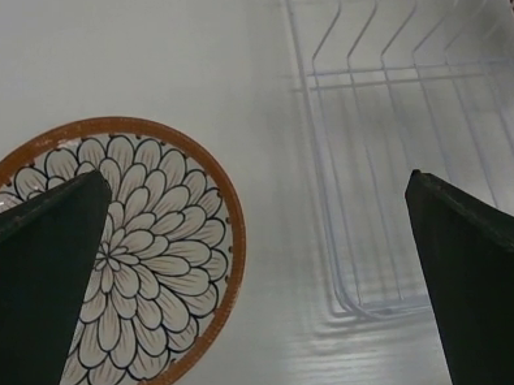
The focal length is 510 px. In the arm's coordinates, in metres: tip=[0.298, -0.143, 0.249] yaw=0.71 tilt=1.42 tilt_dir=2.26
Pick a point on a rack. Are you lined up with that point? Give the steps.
Rack: pixel (423, 76)
Going straight down, the gripper lands at: (239, 330)
Error right in the picture ~ 0.166 m
Error up in the picture ~ 0.220 m
Picture right, in the arm's axes = (cos(yaw), sin(yaw)) = (cos(0.71), sin(0.71)) = (0.758, 0.652)
Picture up, in the arm's axes = (-sin(yaw), cos(yaw)) = (-0.652, 0.758)
Move = error right * picture right + error up * picture up = 0.166 * (0.758, 0.652) + 0.220 * (-0.652, 0.758) = (-0.018, 0.275) m
Goal = tip + move = (0.298, -0.143) + (-0.018, 0.275) = (0.280, 0.132) m
Length of the move = sqrt((-0.018)**2 + 0.275**2) = 0.276 m
Lined up (within 0.02 m)? 0.276 >= 0.02, so no
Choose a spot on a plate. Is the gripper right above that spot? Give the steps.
Plate: pixel (165, 276)
Going straight down, the gripper lands at: (239, 330)
Error right in the picture ~ -0.054 m
Error up in the picture ~ 0.036 m
Picture right, in the arm's axes = (cos(yaw), sin(yaw)) = (cos(0.71), sin(0.71)) = (0.758, 0.652)
Picture up, in the arm's axes = (-sin(yaw), cos(yaw)) = (-0.652, 0.758)
Move = error right * picture right + error up * picture up = -0.054 * (0.758, 0.652) + 0.036 * (-0.652, 0.758) = (-0.064, -0.008) m
Goal = tip + move = (0.298, -0.143) + (-0.064, -0.008) = (0.234, -0.151) m
Length of the move = sqrt((-0.064)**2 + (-0.008)**2) = 0.064 m
Lined up (within 0.02 m)? 0.064 >= 0.02, so no
